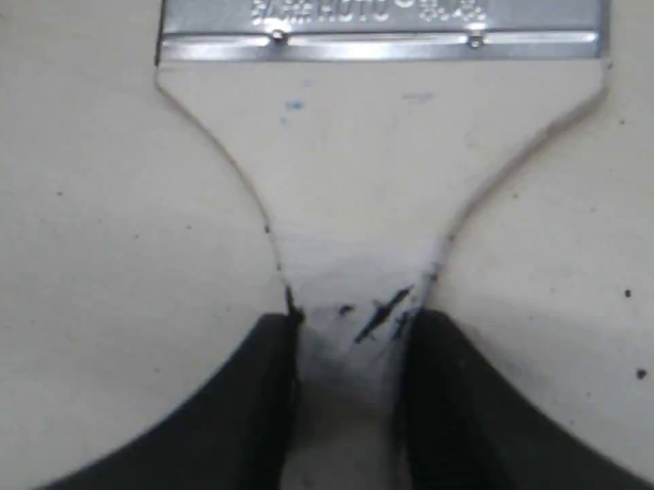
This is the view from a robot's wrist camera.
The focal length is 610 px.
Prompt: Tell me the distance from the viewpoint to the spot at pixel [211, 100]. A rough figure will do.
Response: about 120 mm

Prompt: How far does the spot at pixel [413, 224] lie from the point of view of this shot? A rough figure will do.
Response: about 110 mm

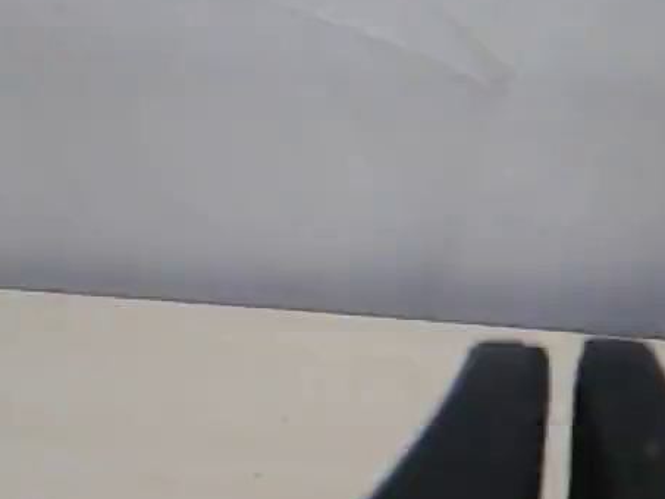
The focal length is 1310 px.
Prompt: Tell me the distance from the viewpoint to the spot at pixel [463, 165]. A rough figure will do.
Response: about 718 mm

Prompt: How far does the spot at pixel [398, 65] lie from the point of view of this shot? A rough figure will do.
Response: about 699 mm

